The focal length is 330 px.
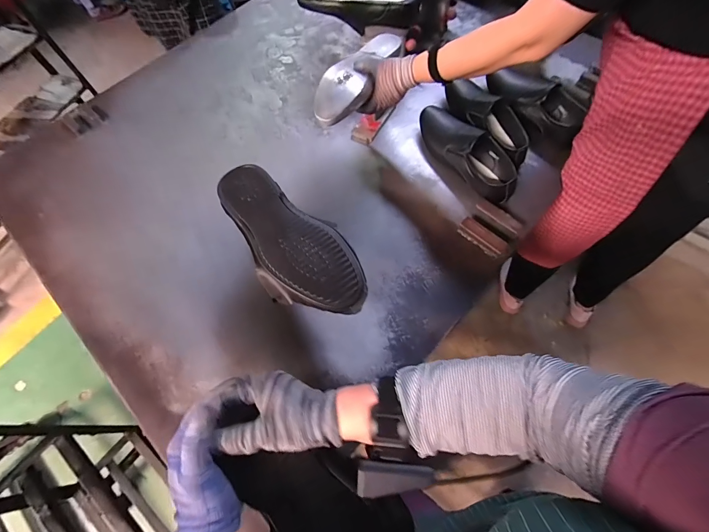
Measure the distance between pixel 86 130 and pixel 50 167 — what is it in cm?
14.1

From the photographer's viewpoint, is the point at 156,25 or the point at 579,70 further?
the point at 156,25

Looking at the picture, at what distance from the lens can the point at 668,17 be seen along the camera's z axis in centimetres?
51.3

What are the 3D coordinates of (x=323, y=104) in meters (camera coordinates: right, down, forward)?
(-0.061, -0.318, 0.646)

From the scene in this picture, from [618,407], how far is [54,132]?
4.343 feet

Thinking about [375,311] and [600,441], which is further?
[375,311]

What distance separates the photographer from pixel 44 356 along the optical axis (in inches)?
58.12

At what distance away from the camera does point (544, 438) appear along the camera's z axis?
0.265 m

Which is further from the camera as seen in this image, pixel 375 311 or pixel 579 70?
pixel 579 70

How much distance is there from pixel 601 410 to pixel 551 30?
1.734ft

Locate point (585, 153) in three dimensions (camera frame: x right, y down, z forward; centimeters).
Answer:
(47.4, -23.0, 66.9)

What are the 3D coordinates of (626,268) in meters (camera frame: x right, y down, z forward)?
(0.889, 0.010, 1.067)

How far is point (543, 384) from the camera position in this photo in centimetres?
27.5

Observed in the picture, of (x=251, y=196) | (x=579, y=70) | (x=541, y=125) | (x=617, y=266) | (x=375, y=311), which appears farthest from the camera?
(x=617, y=266)

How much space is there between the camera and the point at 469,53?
1.884 feet

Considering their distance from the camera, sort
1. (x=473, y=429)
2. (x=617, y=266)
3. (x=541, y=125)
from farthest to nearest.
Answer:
(x=617, y=266), (x=541, y=125), (x=473, y=429)

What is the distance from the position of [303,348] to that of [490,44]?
2.045 ft

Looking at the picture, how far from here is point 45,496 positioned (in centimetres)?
75.4

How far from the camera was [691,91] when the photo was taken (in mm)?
486

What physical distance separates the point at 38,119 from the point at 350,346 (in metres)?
1.879

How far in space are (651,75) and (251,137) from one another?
2.649 ft

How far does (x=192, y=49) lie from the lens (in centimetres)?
106.6

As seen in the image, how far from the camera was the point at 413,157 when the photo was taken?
2.650 feet
